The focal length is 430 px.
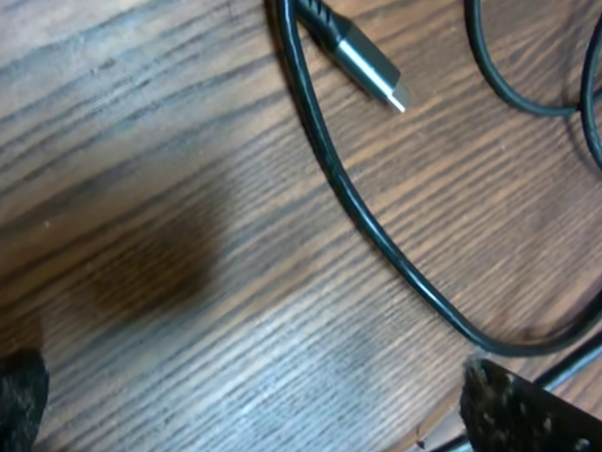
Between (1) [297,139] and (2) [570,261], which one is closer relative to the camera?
(1) [297,139]

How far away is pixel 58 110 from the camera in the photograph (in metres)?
0.094

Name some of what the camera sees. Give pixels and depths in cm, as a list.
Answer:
- silver plug (372, 75): 11.9 cm

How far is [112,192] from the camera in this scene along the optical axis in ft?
0.333

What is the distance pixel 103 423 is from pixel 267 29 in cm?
11.2

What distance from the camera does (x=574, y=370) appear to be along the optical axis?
17.2 cm

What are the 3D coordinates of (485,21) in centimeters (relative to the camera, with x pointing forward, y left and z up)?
(14.0, -5.8, 6.5)

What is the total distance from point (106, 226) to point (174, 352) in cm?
3.8

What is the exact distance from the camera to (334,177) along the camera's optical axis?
12.2cm

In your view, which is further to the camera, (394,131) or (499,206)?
(499,206)

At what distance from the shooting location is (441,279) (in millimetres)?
147

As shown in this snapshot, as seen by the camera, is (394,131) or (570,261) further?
(570,261)

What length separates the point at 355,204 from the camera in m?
0.125

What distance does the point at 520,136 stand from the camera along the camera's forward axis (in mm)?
152

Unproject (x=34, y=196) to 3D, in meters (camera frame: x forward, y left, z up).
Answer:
(0.094, 0.062, 0.007)

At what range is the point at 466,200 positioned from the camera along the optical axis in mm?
146

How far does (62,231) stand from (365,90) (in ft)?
0.296

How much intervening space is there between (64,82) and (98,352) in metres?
0.066
